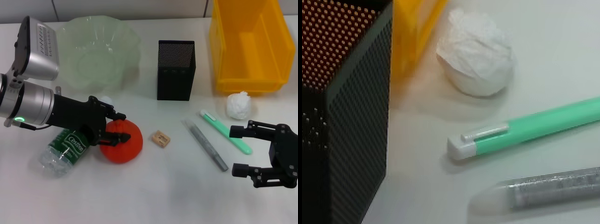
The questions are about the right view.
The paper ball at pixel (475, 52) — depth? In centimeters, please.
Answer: The paper ball at pixel (475, 52) sits about 37.2 cm away.
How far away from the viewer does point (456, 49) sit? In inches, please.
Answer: Somewhere near 14.7 in.
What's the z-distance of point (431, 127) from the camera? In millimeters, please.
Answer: Depth: 372 mm.
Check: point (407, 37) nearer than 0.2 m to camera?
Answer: no
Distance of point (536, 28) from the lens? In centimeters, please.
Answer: Roughly 47.1 cm.
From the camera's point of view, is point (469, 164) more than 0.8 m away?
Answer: no
